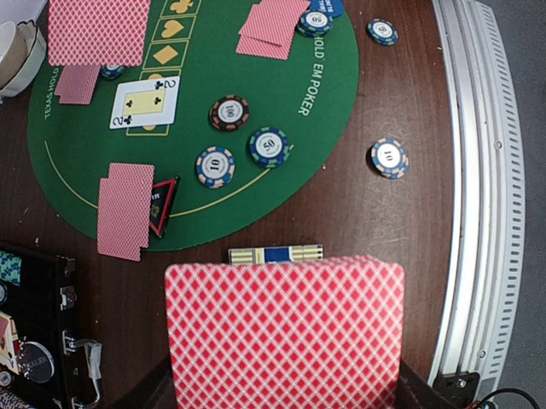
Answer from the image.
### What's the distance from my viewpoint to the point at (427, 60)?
~31.0 cm.

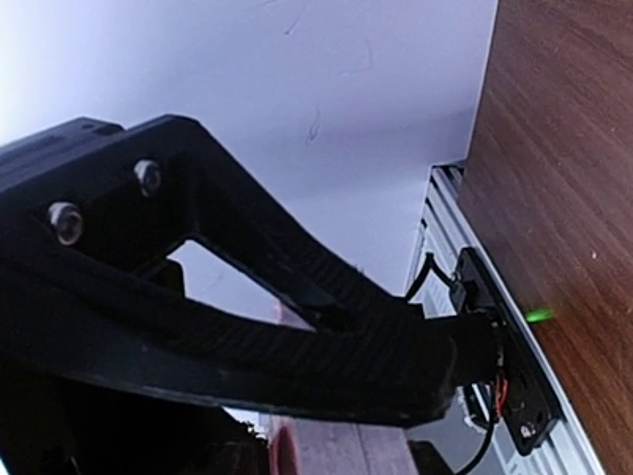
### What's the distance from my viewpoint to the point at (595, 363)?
~31.8 cm.

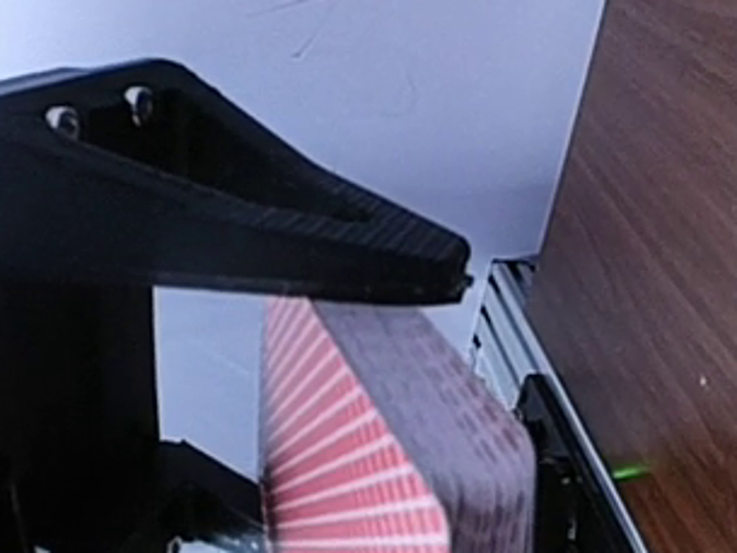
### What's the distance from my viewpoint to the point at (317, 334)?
~10.7 cm.

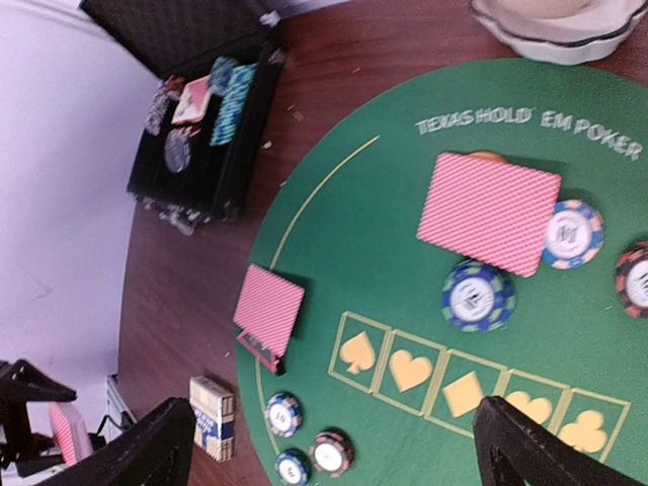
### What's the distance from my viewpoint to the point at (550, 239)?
~17.4 cm.

